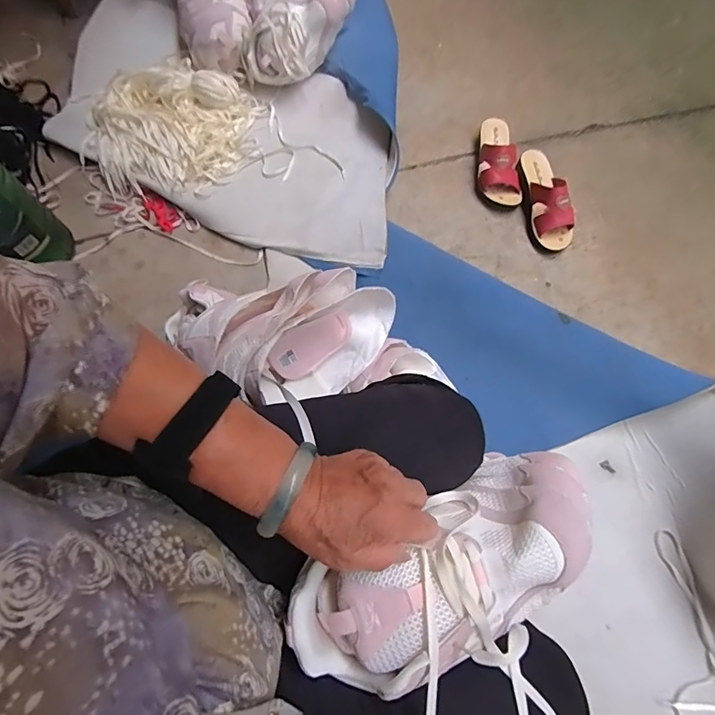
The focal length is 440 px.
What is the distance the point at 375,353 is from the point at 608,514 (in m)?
0.487

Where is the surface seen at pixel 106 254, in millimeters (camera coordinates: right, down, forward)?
(-509, -208, 898)

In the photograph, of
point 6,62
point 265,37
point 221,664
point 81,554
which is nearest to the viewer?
point 81,554

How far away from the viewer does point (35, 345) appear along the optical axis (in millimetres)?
225

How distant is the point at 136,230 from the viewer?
0.903 meters

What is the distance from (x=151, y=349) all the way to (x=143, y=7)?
1164 mm

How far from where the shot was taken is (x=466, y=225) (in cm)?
92.8

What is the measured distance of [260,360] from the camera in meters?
0.534

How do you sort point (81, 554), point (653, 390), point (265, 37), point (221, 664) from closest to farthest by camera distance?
point (81, 554) → point (221, 664) → point (653, 390) → point (265, 37)

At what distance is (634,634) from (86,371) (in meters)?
0.823

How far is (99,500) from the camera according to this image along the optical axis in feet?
0.994

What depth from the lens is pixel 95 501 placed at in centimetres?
30.0

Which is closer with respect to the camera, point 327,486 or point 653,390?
point 327,486

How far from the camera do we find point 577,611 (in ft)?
2.258

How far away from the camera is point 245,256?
899mm

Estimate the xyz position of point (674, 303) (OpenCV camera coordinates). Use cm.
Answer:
(64.2, -10.9, 89.8)

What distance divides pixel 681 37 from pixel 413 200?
841 millimetres

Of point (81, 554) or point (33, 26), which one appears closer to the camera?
point (81, 554)

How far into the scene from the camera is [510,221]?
92.7 cm

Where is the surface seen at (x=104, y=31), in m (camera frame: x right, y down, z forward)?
(-0.564, -0.727, 0.987)

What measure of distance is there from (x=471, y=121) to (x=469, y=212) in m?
0.244

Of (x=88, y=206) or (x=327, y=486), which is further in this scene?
(x=88, y=206)

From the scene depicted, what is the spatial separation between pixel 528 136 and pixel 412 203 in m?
0.317
